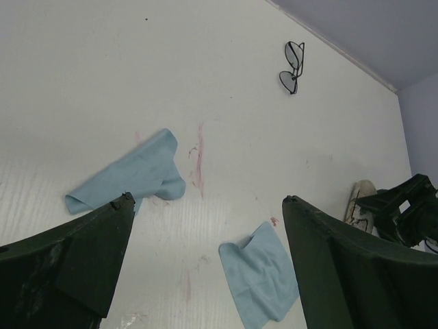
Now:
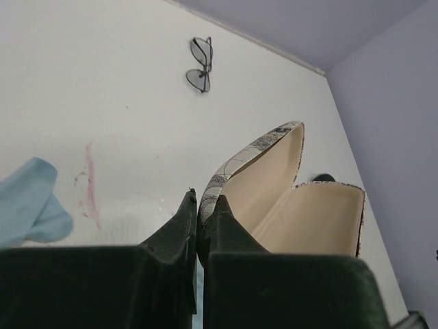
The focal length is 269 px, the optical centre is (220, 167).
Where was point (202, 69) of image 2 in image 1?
[292, 72]
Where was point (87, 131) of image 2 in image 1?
[200, 113]
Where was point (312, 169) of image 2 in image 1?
[373, 183]
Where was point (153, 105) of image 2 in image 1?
[251, 98]
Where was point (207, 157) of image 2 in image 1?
[287, 154]
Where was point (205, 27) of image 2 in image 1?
[298, 31]
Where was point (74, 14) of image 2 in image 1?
[199, 8]
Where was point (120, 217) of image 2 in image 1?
[218, 191]
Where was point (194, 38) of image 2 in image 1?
[289, 42]
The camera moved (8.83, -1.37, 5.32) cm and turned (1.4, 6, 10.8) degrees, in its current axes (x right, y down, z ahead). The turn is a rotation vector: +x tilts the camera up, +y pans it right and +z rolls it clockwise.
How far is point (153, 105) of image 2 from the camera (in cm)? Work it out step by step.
Match in image 1: (251, 98)
Lens distortion: small
Without the rotation = (251, 98) rotated by (-1.4, -6, -10.8) degrees = (210, 103)
Parallax in x = 210 - 153 = 57 px
Pixels from centre = 210 - 220 = -10 px
Depth = (focal length · move right - pixels from centre · move ahead) / parallax = (269 · 8.83 - (-10) · 5.32) / 57 = (2375.27 - (-53.2)) / 57 = 2428.47 / 57 = 42.6 cm
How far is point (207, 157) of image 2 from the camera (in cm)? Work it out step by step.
Match in image 1: (287, 154)
Lens distortion: small
Without the rotation = (287, 154) rotated by (-1.4, -6, -10.8) degrees = (255, 151)
Parallax in x = 255 - 207 = 48 px
Pixels from centre = 255 - 220 = 35 px
Depth = (focal length · move right - pixels from centre · move ahead) / parallax = (269 · 8.83 - 35 · 5.32) / 48 = (2375.27 - 186.2) / 48 = 2189.07 / 48 = 45.6 cm
